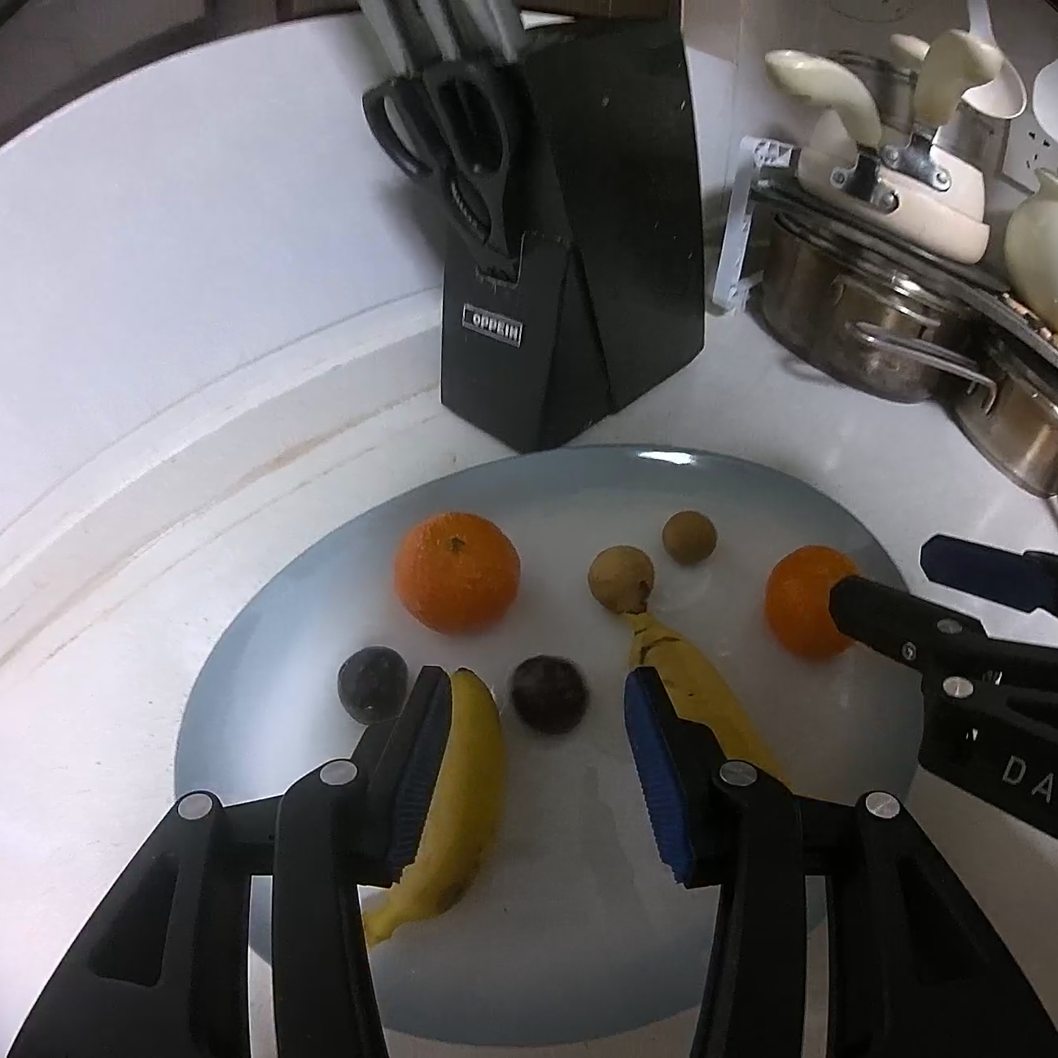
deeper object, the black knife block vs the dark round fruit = the black knife block
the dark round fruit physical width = 26 mm
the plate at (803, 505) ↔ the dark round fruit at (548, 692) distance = 153 mm
